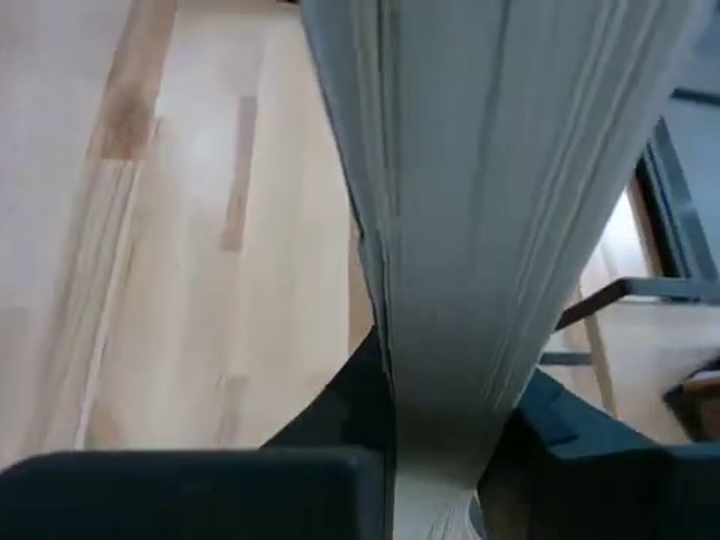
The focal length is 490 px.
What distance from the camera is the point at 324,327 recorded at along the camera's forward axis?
1.338 ft

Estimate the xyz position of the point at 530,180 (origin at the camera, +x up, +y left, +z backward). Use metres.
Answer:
(0.011, -0.020, -0.057)

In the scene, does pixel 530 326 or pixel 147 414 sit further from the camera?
pixel 147 414

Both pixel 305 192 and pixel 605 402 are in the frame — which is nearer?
pixel 605 402

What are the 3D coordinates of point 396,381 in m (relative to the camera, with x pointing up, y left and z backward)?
(-0.017, -0.006, -0.074)

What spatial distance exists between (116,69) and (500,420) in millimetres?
522

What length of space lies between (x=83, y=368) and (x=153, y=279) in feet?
0.265

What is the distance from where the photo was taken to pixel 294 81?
507mm

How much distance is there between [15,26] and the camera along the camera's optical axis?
477mm

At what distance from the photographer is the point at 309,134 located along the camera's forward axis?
48.3 cm

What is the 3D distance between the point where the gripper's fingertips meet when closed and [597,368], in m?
0.217

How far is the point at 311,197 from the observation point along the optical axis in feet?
1.494

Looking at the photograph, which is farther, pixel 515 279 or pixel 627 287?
pixel 627 287

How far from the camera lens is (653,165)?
0.525 meters

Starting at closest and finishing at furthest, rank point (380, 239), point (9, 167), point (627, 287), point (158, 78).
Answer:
point (380, 239)
point (627, 287)
point (9, 167)
point (158, 78)

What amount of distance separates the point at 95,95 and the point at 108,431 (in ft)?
0.991

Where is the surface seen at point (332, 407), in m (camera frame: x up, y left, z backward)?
(-0.019, 0.004, -0.069)

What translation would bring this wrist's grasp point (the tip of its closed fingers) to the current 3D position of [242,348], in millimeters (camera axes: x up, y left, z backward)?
(-44, 110, -282)

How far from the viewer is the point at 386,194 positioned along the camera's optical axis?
2.36 inches

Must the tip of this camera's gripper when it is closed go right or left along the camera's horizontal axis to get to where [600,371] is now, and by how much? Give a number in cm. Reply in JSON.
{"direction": "right", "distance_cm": 12.4}

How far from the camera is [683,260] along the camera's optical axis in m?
0.478

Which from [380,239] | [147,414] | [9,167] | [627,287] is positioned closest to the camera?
[380,239]

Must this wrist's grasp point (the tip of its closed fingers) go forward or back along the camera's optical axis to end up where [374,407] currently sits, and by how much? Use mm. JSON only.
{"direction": "back", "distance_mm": 39}

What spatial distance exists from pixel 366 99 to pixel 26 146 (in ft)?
1.563

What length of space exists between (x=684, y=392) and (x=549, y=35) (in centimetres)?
28.3

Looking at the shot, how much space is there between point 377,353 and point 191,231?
367 millimetres

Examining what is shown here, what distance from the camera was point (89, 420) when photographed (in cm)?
35.3
